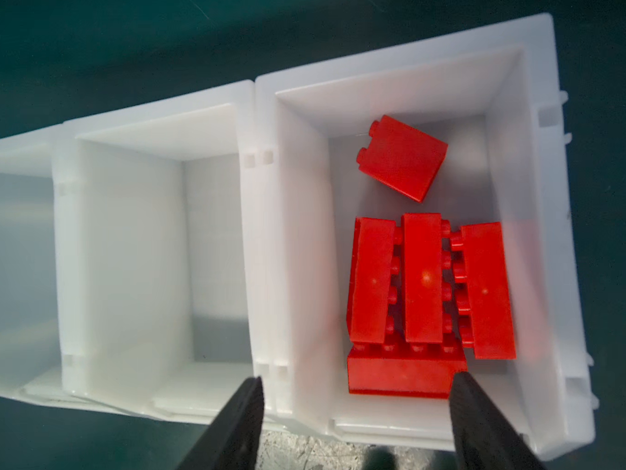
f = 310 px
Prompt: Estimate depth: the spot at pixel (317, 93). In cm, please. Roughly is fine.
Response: Roughly 13 cm

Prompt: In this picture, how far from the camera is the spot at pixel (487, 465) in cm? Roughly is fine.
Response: Roughly 7 cm

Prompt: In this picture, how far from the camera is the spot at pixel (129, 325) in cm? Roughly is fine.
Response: Roughly 20 cm

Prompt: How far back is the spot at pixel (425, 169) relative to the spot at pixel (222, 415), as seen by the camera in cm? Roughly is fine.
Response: Roughly 7 cm

